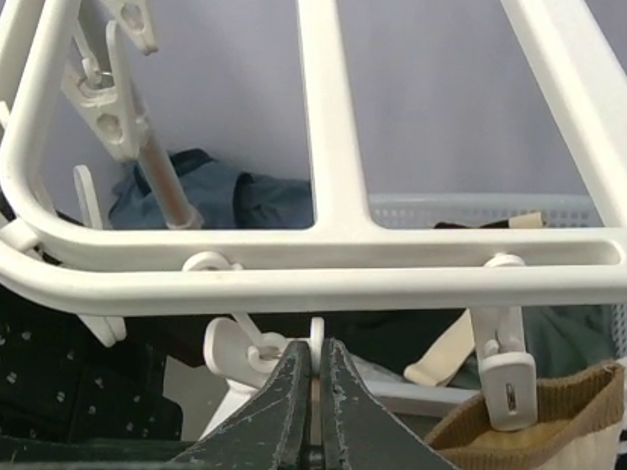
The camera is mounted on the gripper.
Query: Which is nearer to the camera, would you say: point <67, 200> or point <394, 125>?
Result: Point <394, 125>.
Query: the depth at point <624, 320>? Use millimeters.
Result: 543 millimeters.
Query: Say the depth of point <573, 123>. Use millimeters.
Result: 183 millimeters.
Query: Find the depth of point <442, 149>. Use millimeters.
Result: 732 millimeters.
